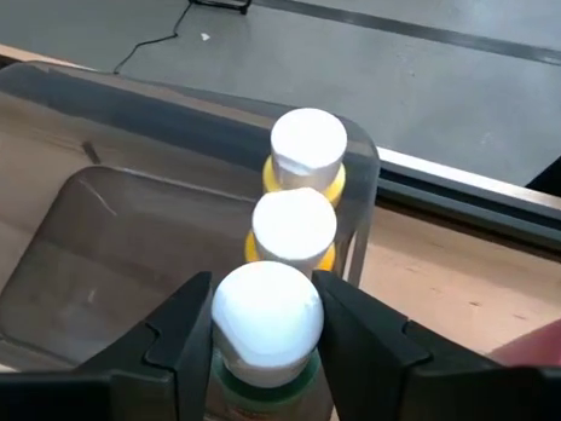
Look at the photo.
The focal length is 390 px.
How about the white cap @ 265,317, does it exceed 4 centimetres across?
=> nope
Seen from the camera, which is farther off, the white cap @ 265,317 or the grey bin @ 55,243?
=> the grey bin
